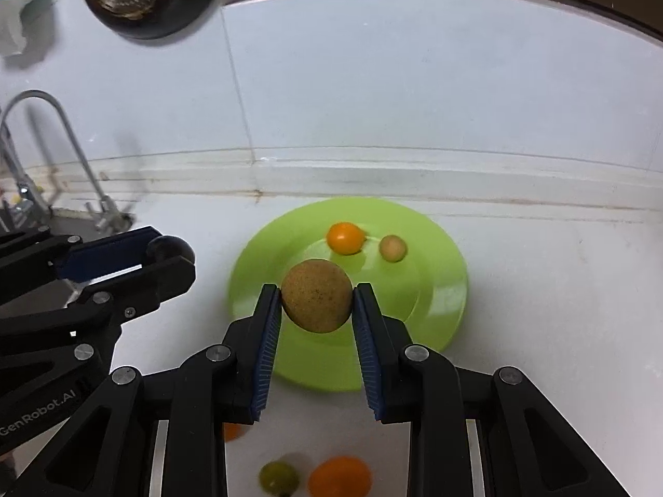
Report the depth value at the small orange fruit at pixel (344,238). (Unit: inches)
12 inches.
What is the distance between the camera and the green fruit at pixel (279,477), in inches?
6 inches.
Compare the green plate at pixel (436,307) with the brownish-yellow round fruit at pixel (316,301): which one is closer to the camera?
The brownish-yellow round fruit.
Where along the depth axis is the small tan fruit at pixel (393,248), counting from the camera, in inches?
12 inches.
